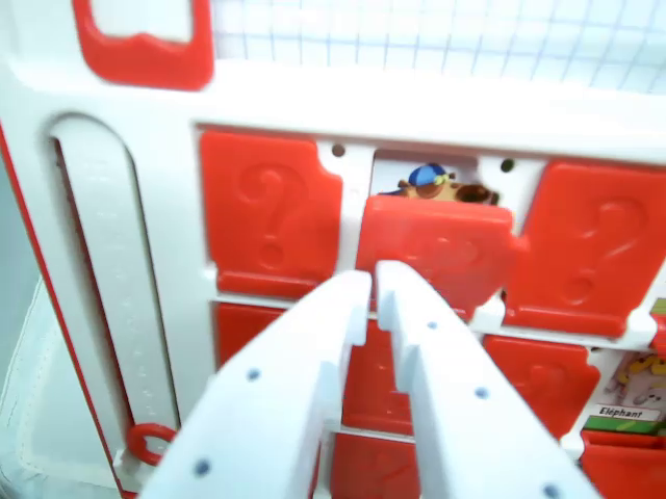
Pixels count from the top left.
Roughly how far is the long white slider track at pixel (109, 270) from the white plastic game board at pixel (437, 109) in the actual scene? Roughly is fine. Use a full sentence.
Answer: The white plastic game board at pixel (437, 109) lies at a distance from the long white slider track at pixel (109, 270) of about 8 cm.
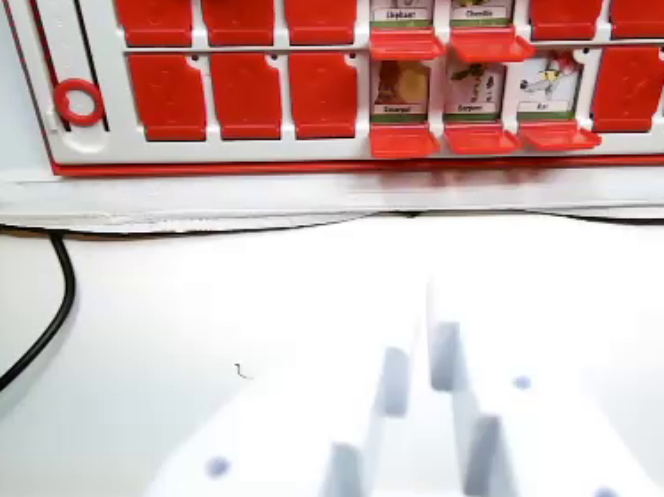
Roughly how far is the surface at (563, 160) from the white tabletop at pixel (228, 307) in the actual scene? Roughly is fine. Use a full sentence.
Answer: The white tabletop at pixel (228, 307) lies at a distance from the surface at (563, 160) of about 16 cm.
